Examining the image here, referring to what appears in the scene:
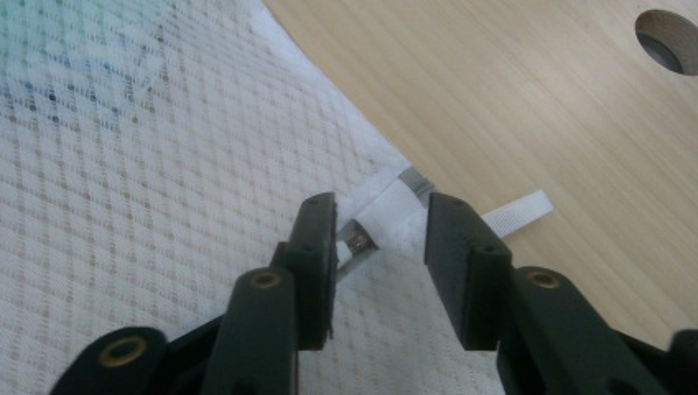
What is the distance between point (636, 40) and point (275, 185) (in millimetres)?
215

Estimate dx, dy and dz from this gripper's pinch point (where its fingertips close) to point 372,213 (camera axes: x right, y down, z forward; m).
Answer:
(0.001, 0.000, 0.032)

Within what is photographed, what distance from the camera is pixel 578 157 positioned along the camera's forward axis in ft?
0.557

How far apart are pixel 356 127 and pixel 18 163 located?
5.07 inches

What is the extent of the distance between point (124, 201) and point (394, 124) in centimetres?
11.4

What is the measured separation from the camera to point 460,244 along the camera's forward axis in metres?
0.077

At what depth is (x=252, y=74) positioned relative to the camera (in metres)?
0.155

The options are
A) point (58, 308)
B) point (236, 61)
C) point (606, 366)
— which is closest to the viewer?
point (606, 366)

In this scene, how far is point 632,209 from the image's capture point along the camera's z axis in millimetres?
164

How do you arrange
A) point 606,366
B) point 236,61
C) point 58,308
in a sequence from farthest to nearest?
point 236,61 → point 58,308 → point 606,366

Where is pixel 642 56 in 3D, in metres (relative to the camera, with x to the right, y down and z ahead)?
(0.162, -0.078, 0.196)

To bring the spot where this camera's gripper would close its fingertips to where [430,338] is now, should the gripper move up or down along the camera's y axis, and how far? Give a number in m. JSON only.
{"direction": "down", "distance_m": 0.046}

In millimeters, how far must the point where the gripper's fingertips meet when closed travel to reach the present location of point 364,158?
45

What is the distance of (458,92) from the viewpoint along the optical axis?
173mm

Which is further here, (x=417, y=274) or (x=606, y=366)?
(x=417, y=274)

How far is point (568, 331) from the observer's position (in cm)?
5.5

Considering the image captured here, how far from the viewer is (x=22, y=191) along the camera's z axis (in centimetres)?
13.0

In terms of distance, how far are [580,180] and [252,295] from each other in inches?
6.38

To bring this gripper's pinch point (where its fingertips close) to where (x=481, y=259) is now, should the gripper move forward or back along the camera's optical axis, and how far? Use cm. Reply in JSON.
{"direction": "back", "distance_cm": 4.1}

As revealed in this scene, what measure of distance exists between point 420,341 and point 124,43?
16.5 cm

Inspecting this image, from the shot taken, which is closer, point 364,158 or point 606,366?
point 606,366

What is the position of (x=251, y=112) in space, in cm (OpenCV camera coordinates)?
(-4.1, -3.5, 15.0)

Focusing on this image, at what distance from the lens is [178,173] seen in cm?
13.9

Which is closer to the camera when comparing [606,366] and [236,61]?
[606,366]

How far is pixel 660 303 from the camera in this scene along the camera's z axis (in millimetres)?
151

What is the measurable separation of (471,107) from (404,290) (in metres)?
0.093

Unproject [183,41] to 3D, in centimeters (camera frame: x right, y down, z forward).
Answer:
(-7.0, -6.6, 15.1)
